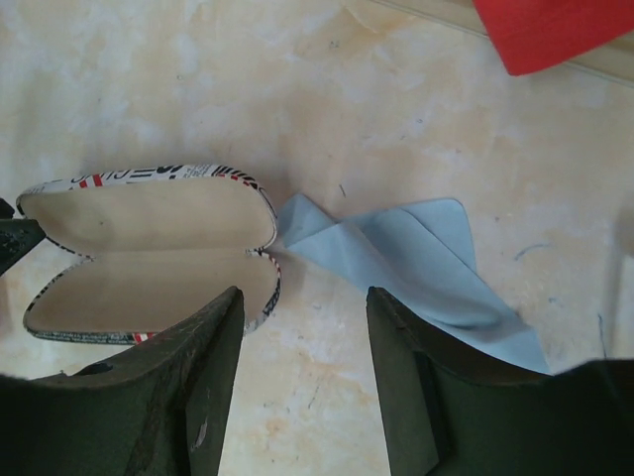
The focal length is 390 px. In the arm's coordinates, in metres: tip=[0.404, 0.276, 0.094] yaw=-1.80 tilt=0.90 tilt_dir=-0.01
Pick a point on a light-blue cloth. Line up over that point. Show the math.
Light-blue cloth: pixel (410, 250)
Spot straight below the gripper: (337, 279)
Error right in the picture ≈ 0.037 m
Error up in the picture ≈ 0.015 m
Picture right, in the arm's axes = (cos(yaw), sin(yaw)) = (cos(-1.80), sin(-1.80)) = (-0.227, -0.974)
Picture up, in the arm's axes = (-sin(yaw), cos(yaw)) = (0.974, -0.227)
Move = error right × picture right + error up × picture up = 0.037 × (-0.227, -0.974) + 0.015 × (0.974, -0.227) = (0.006, -0.039) m
Goal = tip + move = (0.404, 0.276) + (0.006, -0.039) = (0.410, 0.237) m
Distance to move = √(0.006² + (-0.039)²) = 0.039 m
Lined up to begin with (within 0.02 m)? 0.039 ≥ 0.02, so no
